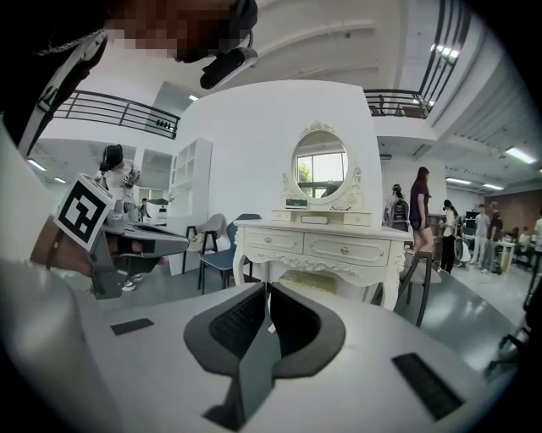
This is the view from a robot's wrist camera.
Operator: For the spot at pixel (251, 168) and the spot at pixel (344, 272), whose distance to the camera is larger?
Robot: The spot at pixel (251, 168)
Operator: How much distance lies between the spot at pixel (204, 182) and the spot at pixel (251, 168), point to point?
Robot: 0.729 meters
Operator: How far from the camera would you say the spot at pixel (323, 223) is?
Robot: 0.675 meters
Operator: Taking depth into account, what's the distance between the spot at pixel (323, 223) and the spot at pixel (330, 197)?
Robot: 0.250 meters
Operator: What depth does the camera see the spot at pixel (204, 182) at?
Robot: 1.475 meters
Operator: Can you measure the spot at pixel (344, 272) to the spot at pixel (268, 145)?
Robot: 1.092 meters
Operator: From the viewpoint of this shot, is the spot at pixel (235, 298) under 0.04 meters away? Yes or no?
Robot: No
Operator: Check which of the spot at pixel (330, 197) and the spot at pixel (268, 145) is farther from the camera.
Robot: The spot at pixel (268, 145)
